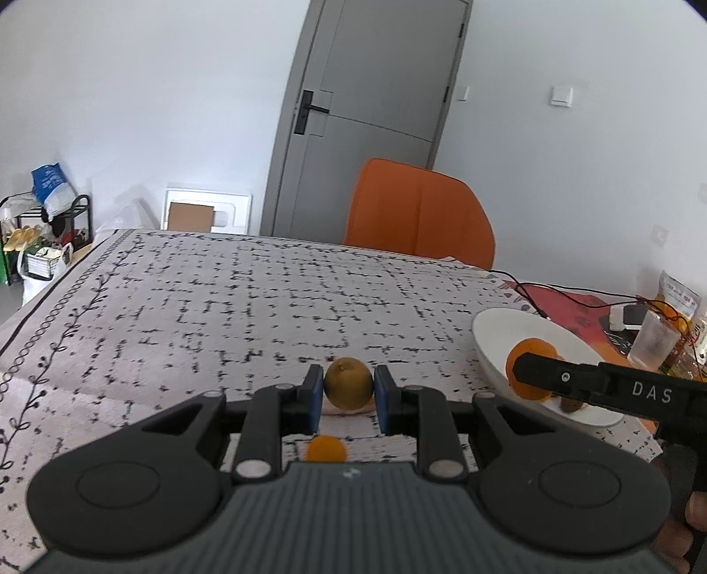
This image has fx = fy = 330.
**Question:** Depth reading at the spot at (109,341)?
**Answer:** The spot at (109,341) sits about 21.6 cm away.

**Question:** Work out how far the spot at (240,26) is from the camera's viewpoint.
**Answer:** I'd estimate 112.3 cm.

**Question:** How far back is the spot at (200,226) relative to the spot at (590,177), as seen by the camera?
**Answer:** The spot at (200,226) sits 72.2 cm further back.

